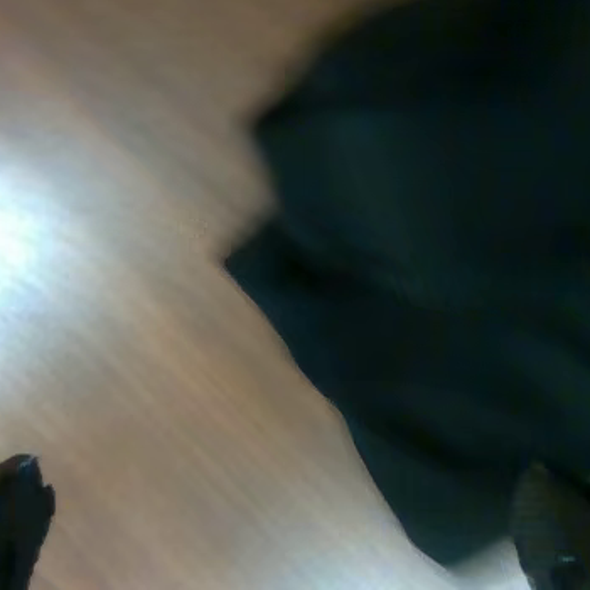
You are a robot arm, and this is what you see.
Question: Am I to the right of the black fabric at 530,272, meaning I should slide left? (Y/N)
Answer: N

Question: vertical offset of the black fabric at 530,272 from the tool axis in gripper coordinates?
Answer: 0.026 m down

